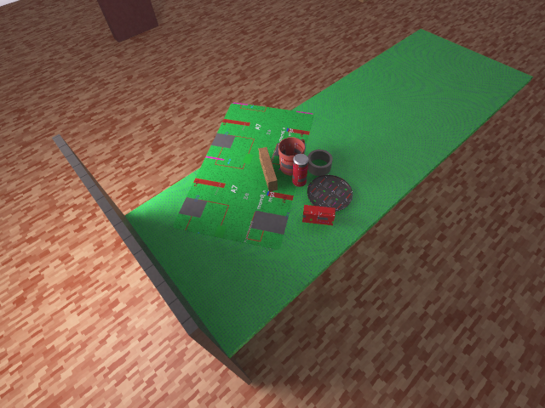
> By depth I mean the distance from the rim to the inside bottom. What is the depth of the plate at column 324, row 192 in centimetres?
About 1.1 cm.
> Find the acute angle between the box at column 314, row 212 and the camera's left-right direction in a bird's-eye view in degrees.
About 9 degrees.
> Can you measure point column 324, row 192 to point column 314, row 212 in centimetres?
About 14.3 cm.
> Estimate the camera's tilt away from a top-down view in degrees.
About 34 degrees.
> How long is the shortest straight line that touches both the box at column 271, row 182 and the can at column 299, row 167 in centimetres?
About 6.4 cm.
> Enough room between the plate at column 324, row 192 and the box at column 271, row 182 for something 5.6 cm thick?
Yes.
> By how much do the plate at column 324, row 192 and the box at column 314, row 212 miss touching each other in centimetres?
About 1.2 cm.
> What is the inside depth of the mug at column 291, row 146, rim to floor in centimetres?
About 10.9 cm.
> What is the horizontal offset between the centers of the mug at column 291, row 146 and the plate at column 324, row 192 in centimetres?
About 19.4 cm.
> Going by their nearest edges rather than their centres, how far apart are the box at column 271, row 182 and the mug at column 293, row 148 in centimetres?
About 3.3 cm.
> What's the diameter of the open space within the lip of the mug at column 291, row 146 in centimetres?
About 9.3 cm.
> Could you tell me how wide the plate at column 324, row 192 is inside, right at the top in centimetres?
About 16.3 cm.
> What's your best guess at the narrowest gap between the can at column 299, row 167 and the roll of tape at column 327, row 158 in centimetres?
About 3.6 cm.
